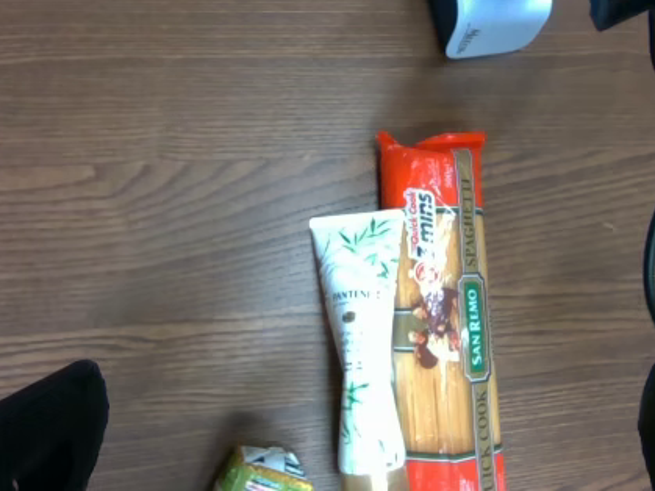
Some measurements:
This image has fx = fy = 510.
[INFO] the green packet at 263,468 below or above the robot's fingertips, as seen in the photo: Below.
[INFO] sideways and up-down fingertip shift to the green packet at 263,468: Left by 7 cm, then down by 23 cm.
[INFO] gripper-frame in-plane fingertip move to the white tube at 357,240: Left by 1 cm, then down by 12 cm.
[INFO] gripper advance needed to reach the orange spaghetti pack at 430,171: 30 cm.
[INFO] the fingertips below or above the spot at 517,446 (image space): Above.
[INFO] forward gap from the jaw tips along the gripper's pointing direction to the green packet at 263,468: 15 cm.
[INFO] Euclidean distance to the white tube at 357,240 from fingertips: 29 cm.
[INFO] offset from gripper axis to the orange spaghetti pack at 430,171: Right by 5 cm, then down by 8 cm.
